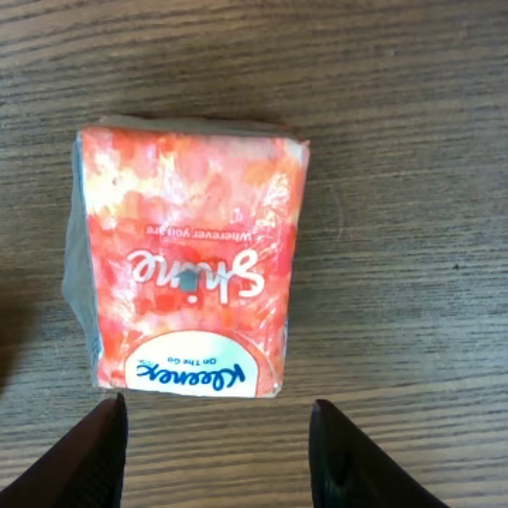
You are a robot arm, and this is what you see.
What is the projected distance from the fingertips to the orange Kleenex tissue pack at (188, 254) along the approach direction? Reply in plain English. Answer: Measured along the approach axis, the fingertips are short of the orange Kleenex tissue pack at (188, 254) by 0.019m.
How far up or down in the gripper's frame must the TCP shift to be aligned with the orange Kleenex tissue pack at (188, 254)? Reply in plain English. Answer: The up/down offset of the orange Kleenex tissue pack at (188, 254) from the tool axis, in the end effector's frame, is 0.029m up.
